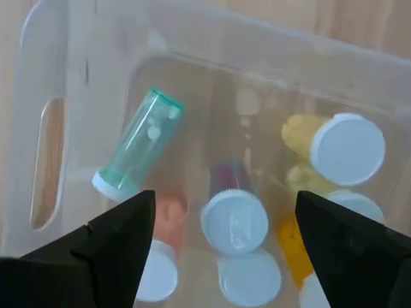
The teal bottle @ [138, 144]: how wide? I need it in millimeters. 25
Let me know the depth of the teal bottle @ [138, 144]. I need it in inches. 6.1
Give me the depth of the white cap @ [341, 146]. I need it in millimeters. 103
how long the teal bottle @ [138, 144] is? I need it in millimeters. 63
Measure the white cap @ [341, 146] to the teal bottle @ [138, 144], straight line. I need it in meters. 0.103
